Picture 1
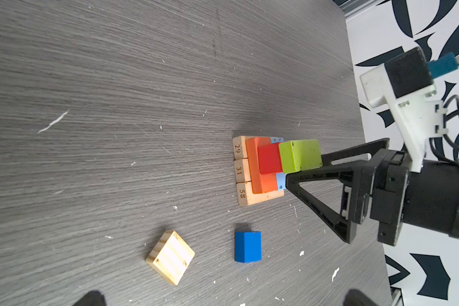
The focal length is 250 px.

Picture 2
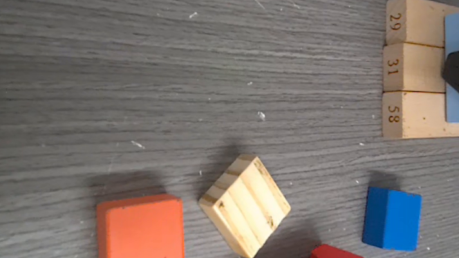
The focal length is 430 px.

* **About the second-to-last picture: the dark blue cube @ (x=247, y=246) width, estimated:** 31 mm.
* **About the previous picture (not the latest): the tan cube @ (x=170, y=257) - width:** 33 mm.
